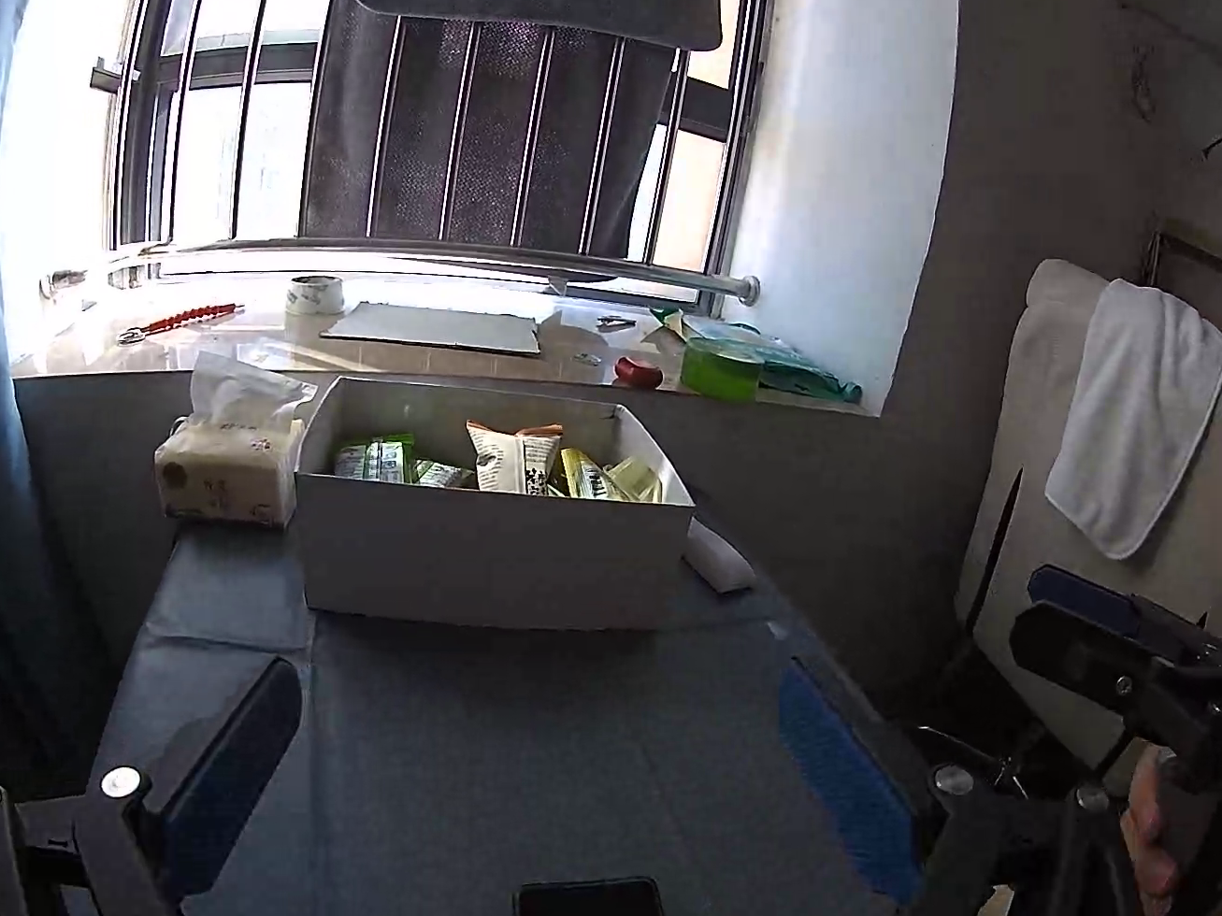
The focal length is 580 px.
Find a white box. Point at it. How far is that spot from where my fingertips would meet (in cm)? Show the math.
Where the fingertips would meet: pixel (539, 641), depth ≈ 13.1 cm
White box: pixel (382, 551), depth ≈ 39.6 cm
Forward = object depth - fingertip depth = 39.6 - 13.1 = 26.5 cm
Right of the fingertips ≈ -11.1 cm
Down from the fingertips ≈ 0.8 cm
Total distance = √(forward² + right² + down²) = √(26.5² + (-11.1)² + 0.8²) = 28.7 cm
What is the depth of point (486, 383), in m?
0.602
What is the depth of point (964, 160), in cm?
55.2
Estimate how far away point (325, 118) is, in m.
0.768
